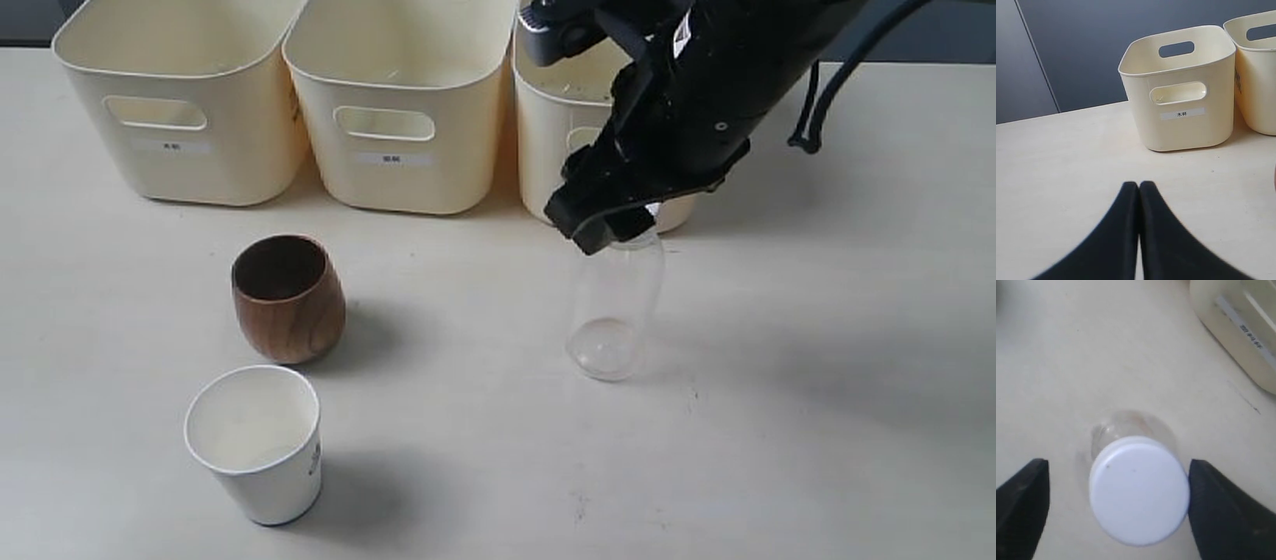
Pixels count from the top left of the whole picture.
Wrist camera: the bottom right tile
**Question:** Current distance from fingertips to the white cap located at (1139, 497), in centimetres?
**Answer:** 1.1

